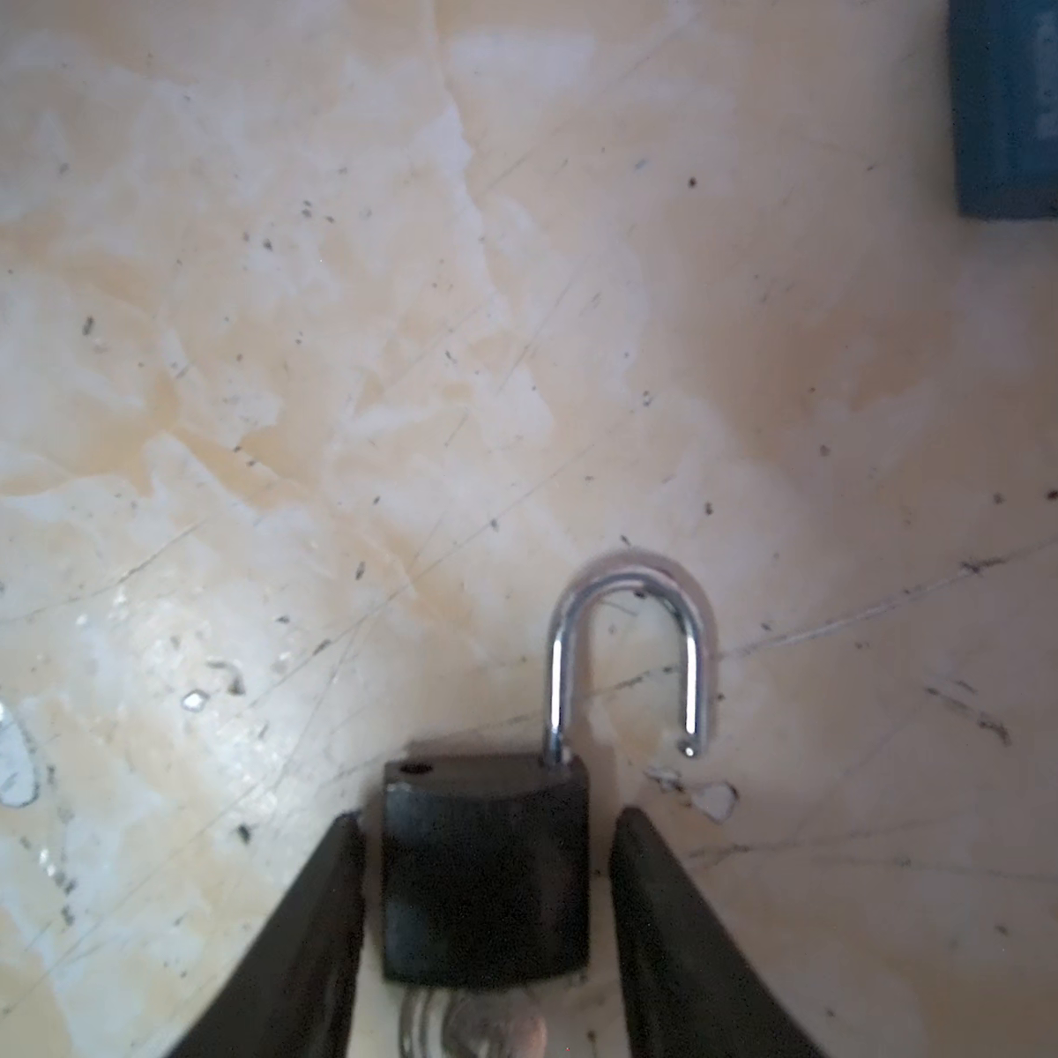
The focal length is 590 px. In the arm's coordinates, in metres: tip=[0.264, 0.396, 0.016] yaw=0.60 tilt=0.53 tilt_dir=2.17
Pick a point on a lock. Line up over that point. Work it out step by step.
Lock: pixel (485, 821)
Spot straight below the gripper: (475, 856)
Error right in the picture: about 0.001 m
Error up in the picture: about 0.009 m
Picture right, in the arm's axes = (cos(yaw), sin(yaw)) = (cos(0.60), sin(0.60)) = (0.825, 0.565)
Picture up, in the arm's axes = (-sin(yaw), cos(yaw)) = (-0.565, 0.825)
Move = error right * picture right + error up * picture up = 0.001 * (0.825, 0.565) + 0.009 * (-0.565, 0.825) = (-0.004, 0.008) m
New position = tip + move = (0.264, 0.396) + (-0.004, 0.008) = (0.260, 0.404) m
Length of the move = sqrt((-0.004)^2 + 0.008^2) = 0.009 m
Lined up before the move (within 0.02 m)? 0.009 < 0.02, so yes
